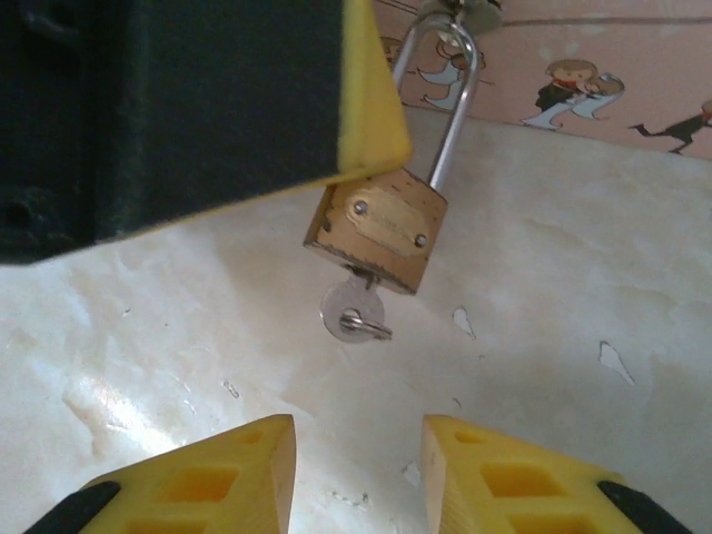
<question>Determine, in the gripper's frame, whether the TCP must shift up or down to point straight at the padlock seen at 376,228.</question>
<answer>In gripper coordinates, the vertical direction toward the padlock seen at 376,228 is up.</answer>
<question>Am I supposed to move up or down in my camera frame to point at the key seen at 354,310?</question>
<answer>The answer is up.</answer>
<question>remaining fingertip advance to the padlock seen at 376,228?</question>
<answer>0.024 metres along the approach axis.</answer>
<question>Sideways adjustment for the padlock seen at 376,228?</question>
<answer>0.004 metres right to line up with the padlock seen at 376,228.</answer>
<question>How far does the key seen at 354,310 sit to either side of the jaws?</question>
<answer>Should be 0.001 metres left.</answer>
